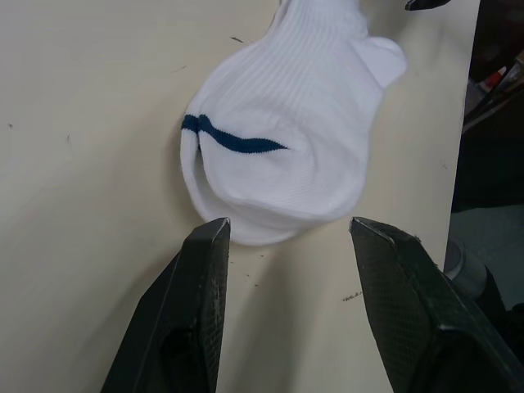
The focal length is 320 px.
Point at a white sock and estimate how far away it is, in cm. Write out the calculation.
Location: (277, 123)
Edge pixels: (228, 58), (360, 193)
Size in pixels = √((360 - 228)² + (193 - 58)²) = 189 px
True size ≈ 9.3 cm
Distance from the camera = focal length · true size / size in pixels = 320 · 9.3 / 189 = 15.7 cm
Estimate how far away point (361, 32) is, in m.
0.247
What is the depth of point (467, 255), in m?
0.351
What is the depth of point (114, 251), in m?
0.099
